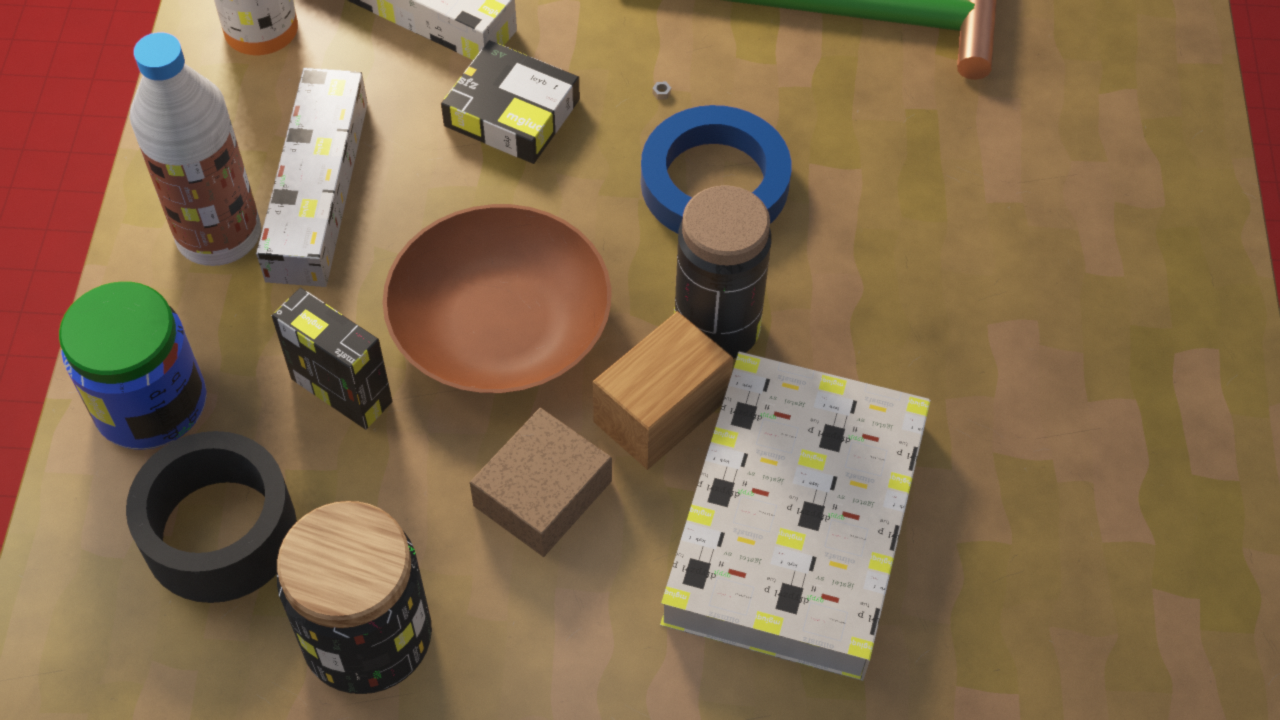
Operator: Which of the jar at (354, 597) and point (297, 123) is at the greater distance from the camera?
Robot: point (297, 123)
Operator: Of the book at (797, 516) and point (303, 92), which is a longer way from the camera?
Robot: point (303, 92)
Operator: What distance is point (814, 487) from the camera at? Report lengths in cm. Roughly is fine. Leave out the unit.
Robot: 113
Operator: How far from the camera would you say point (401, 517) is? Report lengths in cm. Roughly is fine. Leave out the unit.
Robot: 115
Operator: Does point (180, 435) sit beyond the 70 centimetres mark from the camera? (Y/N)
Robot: Y
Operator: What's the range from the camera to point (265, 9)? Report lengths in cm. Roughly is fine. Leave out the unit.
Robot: 133
